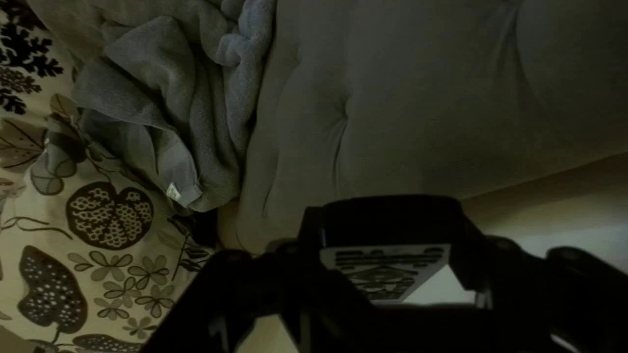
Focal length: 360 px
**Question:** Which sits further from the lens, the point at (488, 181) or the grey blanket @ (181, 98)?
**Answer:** the grey blanket @ (181, 98)

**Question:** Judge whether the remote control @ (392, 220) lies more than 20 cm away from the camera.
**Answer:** nope

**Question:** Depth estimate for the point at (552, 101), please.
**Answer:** about 17.3 cm

